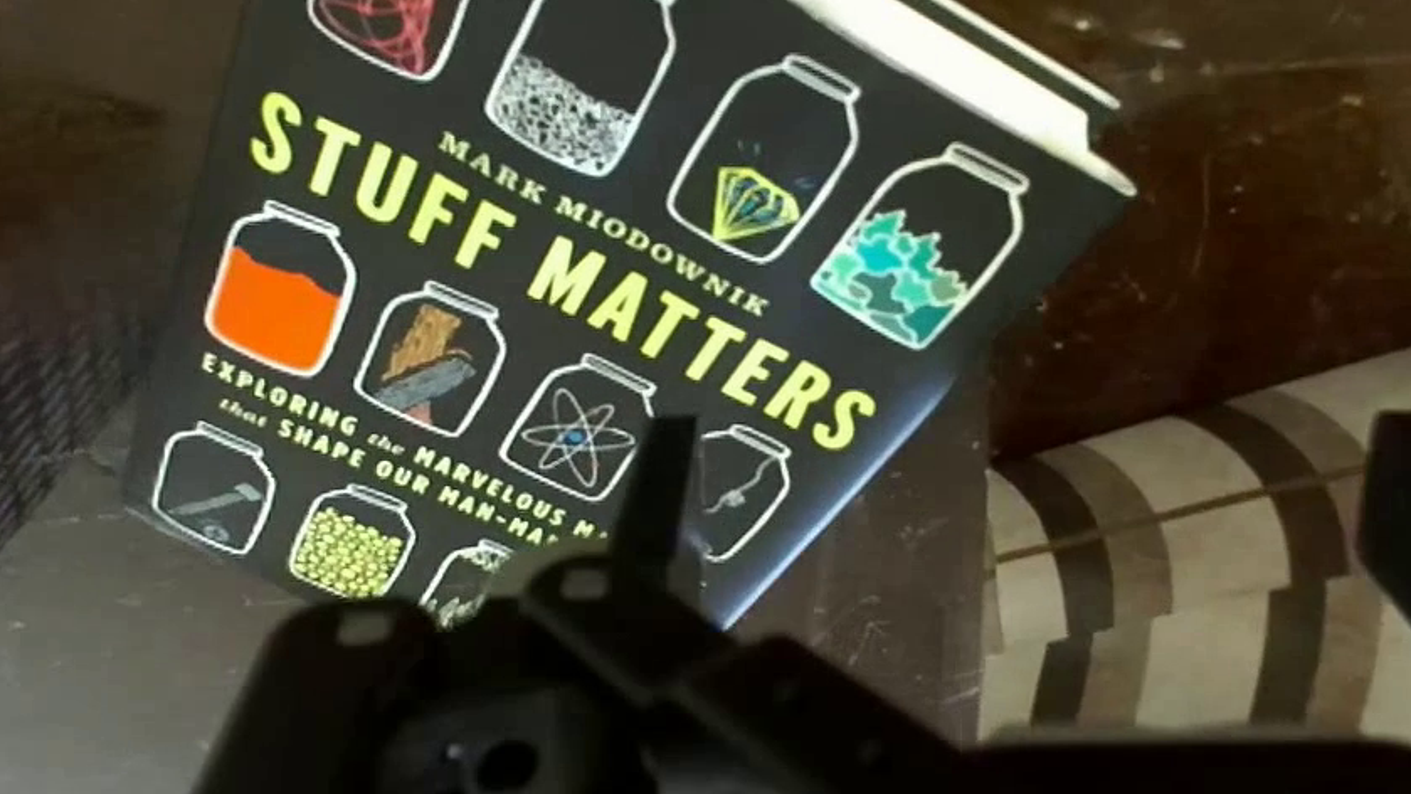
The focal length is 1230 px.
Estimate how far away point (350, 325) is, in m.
0.258
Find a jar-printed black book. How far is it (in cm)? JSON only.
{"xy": [639, 172], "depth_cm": 22.2}
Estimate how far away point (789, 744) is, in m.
0.086
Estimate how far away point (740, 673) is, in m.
0.094
